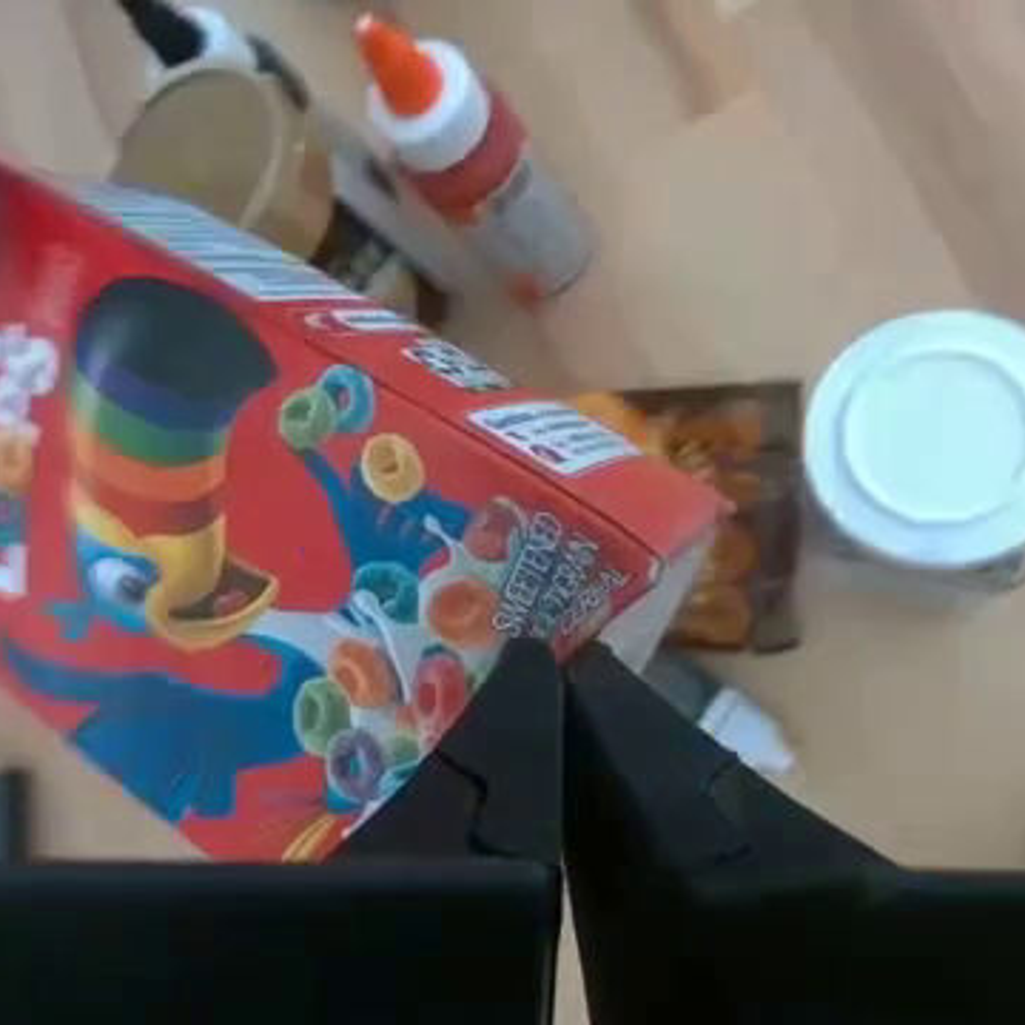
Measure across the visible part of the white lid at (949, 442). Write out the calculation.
Actual span ≈ 4.4 cm
Opposite edges: (949, 311), (949, 568)
Span in pixels = 568 - 311 = 257 px
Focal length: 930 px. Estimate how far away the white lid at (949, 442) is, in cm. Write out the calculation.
Distance = focal length × actual span / span in pixels = 930 × 4.4 / 257 = 15.9 cm
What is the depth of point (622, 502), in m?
0.108
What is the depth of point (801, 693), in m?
0.258
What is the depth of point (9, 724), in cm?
36.8
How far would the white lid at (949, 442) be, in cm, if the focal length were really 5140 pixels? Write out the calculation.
Distance = focal length × actual span / span in pixels = 5140 × 4.4 / 257 = 88.0 cm
